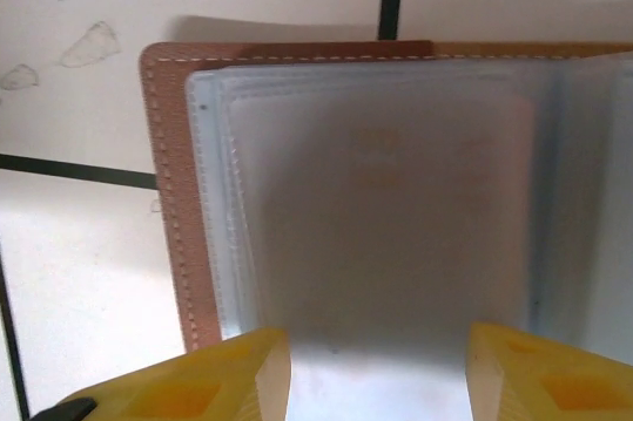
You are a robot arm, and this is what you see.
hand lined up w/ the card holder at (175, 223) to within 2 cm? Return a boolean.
False

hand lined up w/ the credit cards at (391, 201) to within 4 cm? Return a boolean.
True

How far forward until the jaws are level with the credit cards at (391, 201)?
1.1 cm.

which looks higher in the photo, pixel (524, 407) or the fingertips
The fingertips.

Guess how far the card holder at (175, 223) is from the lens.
10.4 cm.

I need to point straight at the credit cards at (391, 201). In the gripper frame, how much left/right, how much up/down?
Right 0.3 cm / up 2.9 cm.

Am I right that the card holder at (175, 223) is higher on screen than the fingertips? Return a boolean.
True.

